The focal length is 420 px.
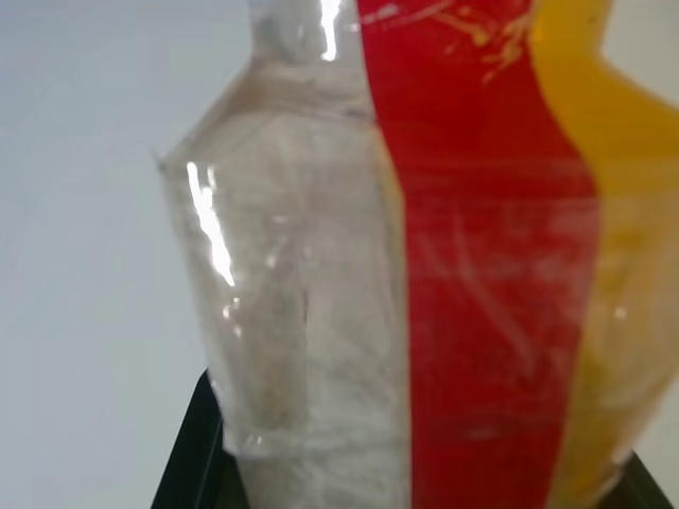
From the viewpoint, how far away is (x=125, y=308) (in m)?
0.262

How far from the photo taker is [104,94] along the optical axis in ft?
0.852

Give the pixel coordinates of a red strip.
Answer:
(483, 265)

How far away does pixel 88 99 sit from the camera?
260mm
